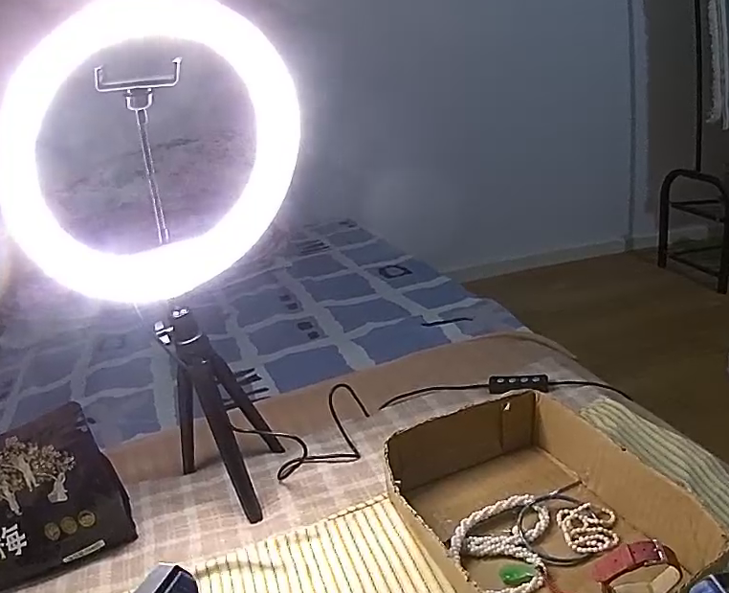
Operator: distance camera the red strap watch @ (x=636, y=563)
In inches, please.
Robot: The red strap watch @ (x=636, y=563) sits about 12.7in away.
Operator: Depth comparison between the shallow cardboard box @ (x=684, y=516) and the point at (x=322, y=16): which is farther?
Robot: The point at (x=322, y=16) is the more distant one.
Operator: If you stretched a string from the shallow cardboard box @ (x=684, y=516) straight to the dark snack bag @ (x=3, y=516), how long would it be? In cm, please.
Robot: Approximately 59.2cm.
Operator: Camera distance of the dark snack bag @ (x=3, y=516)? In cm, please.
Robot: Around 45.2cm.
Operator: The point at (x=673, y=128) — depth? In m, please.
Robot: 2.133m or so.
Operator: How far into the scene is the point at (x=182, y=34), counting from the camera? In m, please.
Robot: That's 0.433m.
